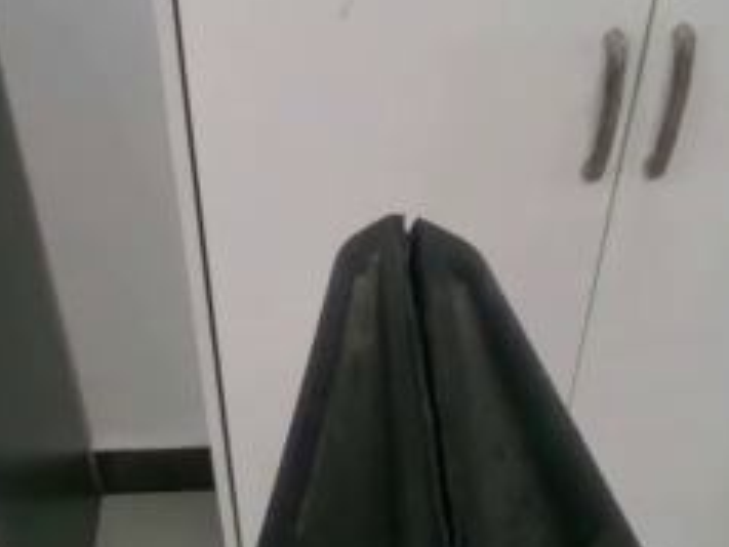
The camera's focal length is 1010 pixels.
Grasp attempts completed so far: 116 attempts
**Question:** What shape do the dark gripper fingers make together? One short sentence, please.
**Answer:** Together they form a tapered wedge that narrows towards the top.

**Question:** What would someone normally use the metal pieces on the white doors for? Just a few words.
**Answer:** Pulling the doors open

**Question:** whats closer to the camera the spot at pixel (444,130) or the spot at pixel (161,253)
**Answer:** The spot at pixel (444,130)

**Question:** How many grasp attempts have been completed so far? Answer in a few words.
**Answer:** 116 attempts

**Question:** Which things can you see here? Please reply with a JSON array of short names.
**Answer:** ["white cabinet", "two door handles", "black gripper fingers", "wall", "dark skirting strip", "floor"]

